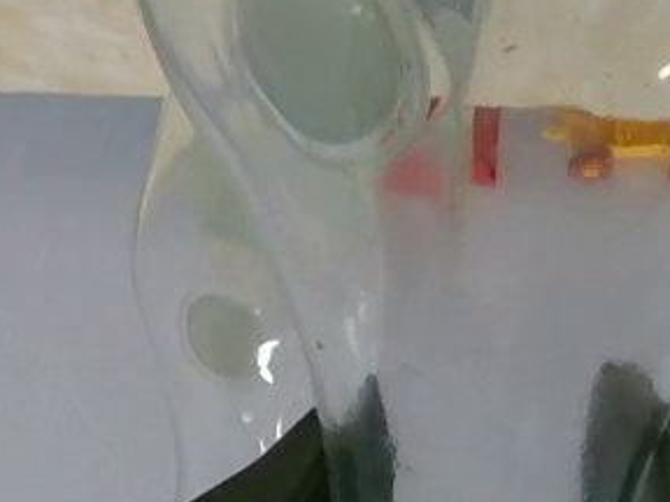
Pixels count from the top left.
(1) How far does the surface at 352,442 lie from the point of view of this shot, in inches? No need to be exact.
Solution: Roughly 5 inches from the viewpoint.
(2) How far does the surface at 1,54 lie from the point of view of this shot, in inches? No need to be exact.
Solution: Roughly 20 inches from the viewpoint.
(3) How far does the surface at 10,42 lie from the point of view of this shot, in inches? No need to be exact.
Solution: Roughly 19 inches from the viewpoint.
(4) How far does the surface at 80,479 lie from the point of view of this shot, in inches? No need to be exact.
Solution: Roughly 21 inches from the viewpoint.
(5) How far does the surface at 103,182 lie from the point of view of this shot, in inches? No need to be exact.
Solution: Roughly 23 inches from the viewpoint.
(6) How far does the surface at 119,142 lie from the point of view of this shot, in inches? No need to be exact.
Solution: Roughly 23 inches from the viewpoint.
